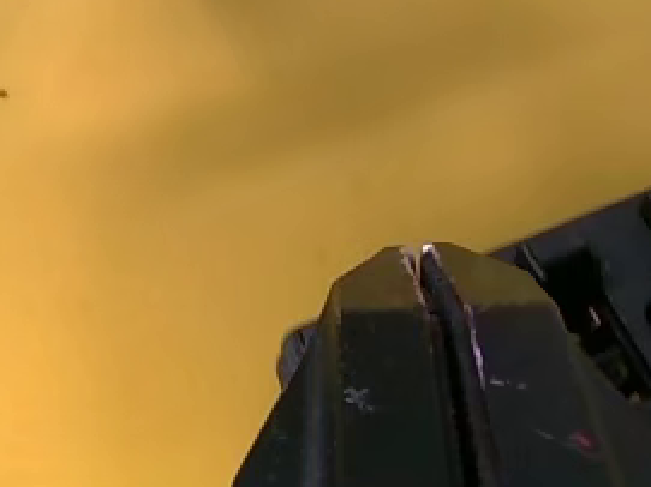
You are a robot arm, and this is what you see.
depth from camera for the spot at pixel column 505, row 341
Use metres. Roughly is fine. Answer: 0.07
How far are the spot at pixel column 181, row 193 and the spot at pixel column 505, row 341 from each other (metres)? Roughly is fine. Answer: 0.10
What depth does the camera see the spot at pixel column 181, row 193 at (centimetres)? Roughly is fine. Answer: 17
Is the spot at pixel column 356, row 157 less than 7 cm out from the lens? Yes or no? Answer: no
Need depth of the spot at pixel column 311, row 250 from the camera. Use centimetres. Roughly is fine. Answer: 16
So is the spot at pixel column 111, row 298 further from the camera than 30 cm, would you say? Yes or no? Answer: no
